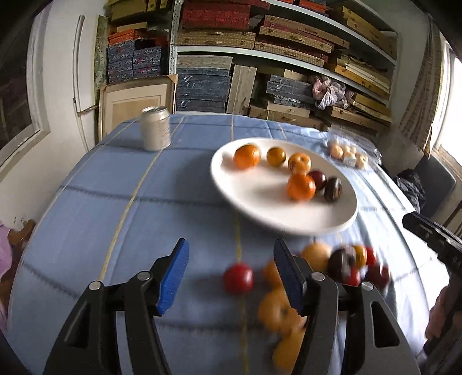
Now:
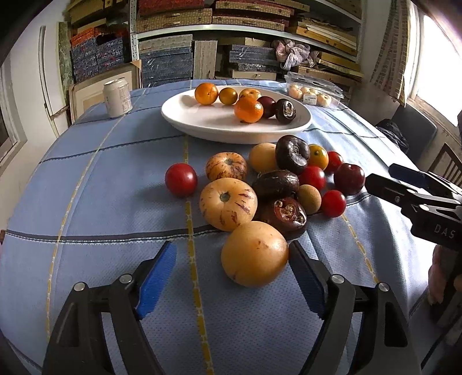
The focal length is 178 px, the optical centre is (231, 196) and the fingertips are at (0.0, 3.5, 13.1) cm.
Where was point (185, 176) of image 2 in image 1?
[244, 278]
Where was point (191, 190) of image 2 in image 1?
[248, 291]
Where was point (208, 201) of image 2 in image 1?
[267, 316]
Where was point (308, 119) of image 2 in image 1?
[355, 205]
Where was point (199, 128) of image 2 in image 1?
[252, 212]
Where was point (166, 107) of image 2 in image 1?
[216, 168]
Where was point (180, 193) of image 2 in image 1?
[236, 292]
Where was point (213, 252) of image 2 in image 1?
[264, 347]
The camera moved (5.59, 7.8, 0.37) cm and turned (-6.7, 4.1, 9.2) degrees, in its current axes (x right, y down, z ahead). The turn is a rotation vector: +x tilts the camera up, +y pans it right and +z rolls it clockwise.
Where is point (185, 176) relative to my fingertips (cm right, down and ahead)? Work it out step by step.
Match in image 1: (244, 278)
Lens distortion: too large to triangulate
Depth: about 15.8 cm
Right of the camera: about -4.2 cm
Down from the camera: about -1.9 cm
Offset = (right, down, depth) - fingertips = (-4.2, -1.9, 15.8) - (0.0, 3.5, 13.1) = (-4.2, -5.4, 2.7) cm
Would closing now pinch that exact spot? no
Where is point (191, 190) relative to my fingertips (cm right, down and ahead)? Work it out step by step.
Match in image 1: (248, 291)
Lens distortion: too large to triangulate
Depth: about 16.3 cm
Right of the camera = (x - centre x) * depth / focal length = (191 - 231) * 16.3 / 178 = -3.7 cm
Down from the camera = (y - centre y) * depth / focal length = (190 - 196) * 16.3 / 178 = -0.5 cm
Offset = (right, down, depth) - fingertips = (-3.7, -0.5, 16.3) - (0.0, 3.5, 13.1) = (-3.7, -4.0, 3.2) cm
Would closing now pinch that exact spot? no
